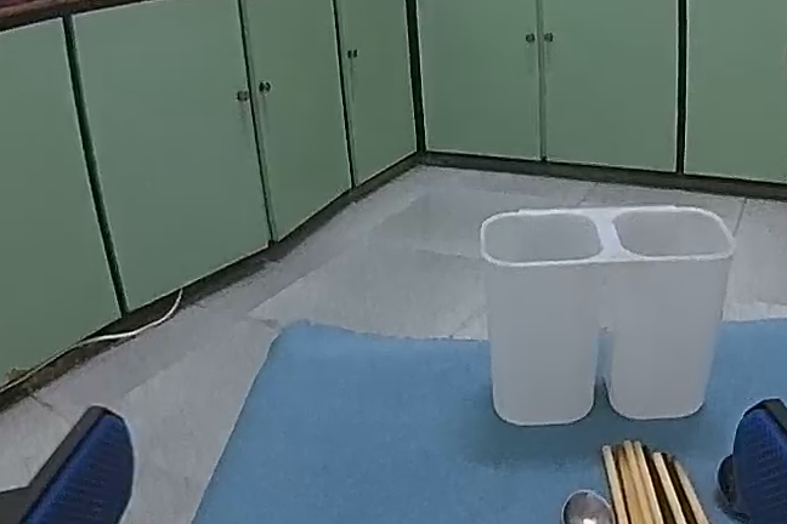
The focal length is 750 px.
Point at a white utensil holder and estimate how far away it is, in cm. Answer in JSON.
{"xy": [646, 275], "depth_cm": 41.1}
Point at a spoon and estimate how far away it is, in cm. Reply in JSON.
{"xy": [585, 516], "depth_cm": 36.9}
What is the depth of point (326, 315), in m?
1.668
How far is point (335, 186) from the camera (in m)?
2.238
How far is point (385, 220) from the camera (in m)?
2.211
